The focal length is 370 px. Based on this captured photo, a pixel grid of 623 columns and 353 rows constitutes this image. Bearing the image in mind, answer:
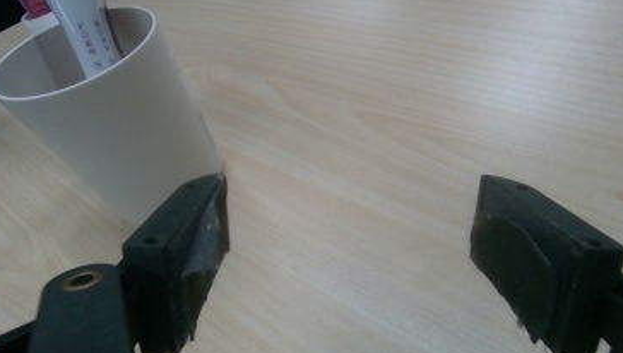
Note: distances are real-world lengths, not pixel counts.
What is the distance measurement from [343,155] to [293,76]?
99 mm

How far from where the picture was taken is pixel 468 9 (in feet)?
1.011

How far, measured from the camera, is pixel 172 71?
18.2 cm

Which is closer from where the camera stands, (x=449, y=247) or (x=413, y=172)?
(x=449, y=247)

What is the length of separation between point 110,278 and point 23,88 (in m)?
0.164

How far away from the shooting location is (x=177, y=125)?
0.193 m

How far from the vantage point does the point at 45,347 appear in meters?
0.050

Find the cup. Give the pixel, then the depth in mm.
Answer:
[112,112], 162 mm

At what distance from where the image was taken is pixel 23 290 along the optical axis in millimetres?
209

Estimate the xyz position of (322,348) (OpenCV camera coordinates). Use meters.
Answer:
(0.005, 0.072, 0.157)

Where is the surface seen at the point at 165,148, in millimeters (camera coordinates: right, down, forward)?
(-76, -15, 194)

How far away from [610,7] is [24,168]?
45.9cm

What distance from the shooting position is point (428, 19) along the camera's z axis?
30.9 centimetres

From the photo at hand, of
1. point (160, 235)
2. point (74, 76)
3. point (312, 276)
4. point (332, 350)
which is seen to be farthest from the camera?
point (74, 76)

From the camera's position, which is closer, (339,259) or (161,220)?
(161,220)

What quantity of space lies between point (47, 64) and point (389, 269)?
19.9 centimetres

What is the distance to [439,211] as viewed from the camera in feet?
0.616

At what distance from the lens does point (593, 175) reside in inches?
7.25
